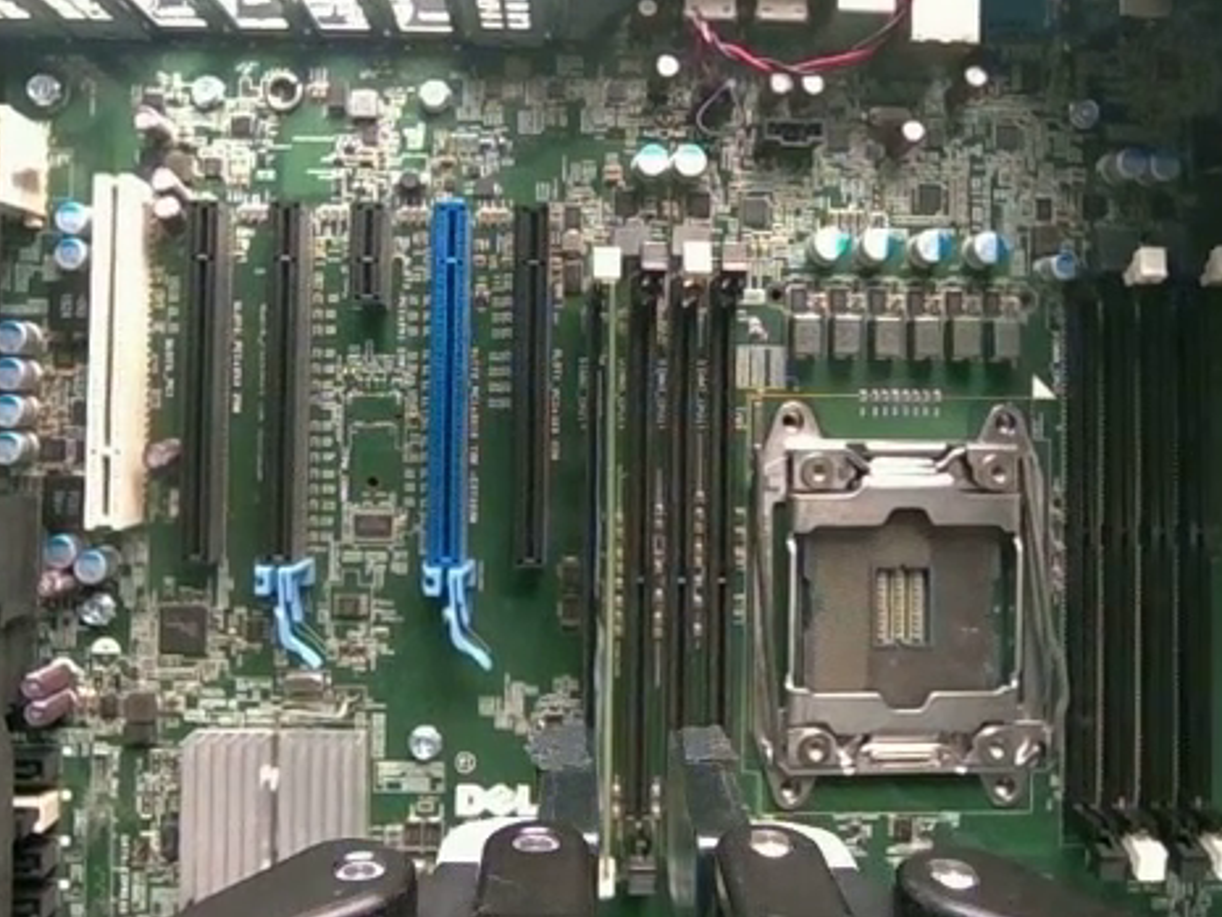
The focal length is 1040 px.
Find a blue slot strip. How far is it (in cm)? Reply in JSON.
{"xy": [445, 571], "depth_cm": 25.5}
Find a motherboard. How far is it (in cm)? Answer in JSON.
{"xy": [463, 405], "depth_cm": 26.3}
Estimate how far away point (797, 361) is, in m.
0.270
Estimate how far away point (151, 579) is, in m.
0.263
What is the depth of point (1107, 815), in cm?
26.1
